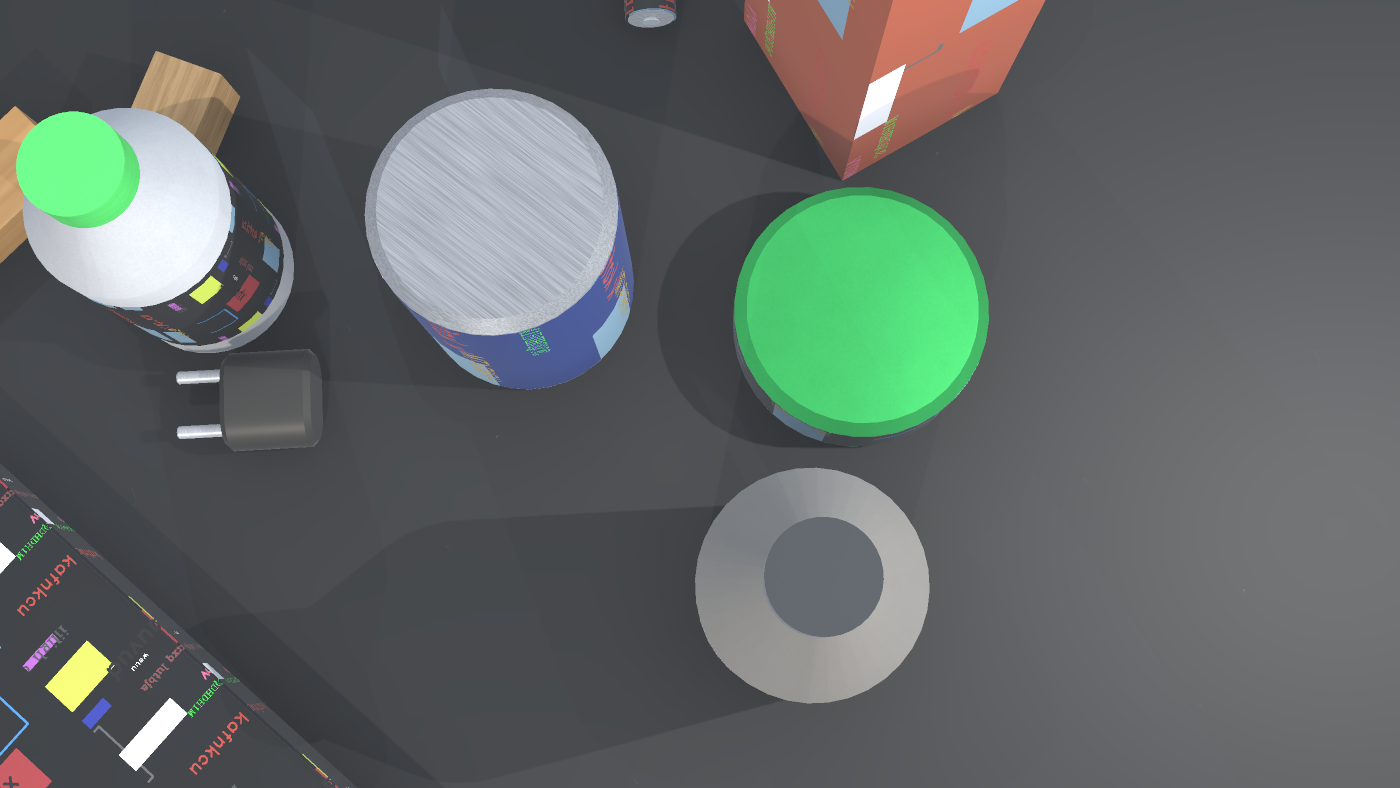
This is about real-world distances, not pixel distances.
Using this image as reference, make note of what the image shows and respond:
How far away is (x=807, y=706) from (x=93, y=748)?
23.6 cm

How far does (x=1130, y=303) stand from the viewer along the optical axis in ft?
1.962

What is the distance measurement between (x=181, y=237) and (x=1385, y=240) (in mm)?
408

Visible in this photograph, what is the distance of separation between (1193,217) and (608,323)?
214 mm

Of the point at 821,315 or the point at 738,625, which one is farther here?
the point at 821,315

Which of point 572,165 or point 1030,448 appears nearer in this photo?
point 572,165

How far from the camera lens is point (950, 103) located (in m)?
0.583

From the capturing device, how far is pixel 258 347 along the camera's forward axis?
0.597 metres

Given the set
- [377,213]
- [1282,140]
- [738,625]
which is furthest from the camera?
[1282,140]

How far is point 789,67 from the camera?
0.586m

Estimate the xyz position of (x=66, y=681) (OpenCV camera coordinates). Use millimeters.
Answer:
(-208, 95, 558)

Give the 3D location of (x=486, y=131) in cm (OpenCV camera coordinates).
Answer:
(-6.2, -7.6, 49.5)

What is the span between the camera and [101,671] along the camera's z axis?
1.833ft

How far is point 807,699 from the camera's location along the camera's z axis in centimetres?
46.7

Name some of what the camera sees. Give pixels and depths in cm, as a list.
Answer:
- can [503,236]: 49.0 cm
- plug [263,400]: 57.2 cm

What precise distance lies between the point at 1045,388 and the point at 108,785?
0.341 meters

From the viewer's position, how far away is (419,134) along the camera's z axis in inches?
19.47

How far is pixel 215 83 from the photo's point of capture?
586 millimetres
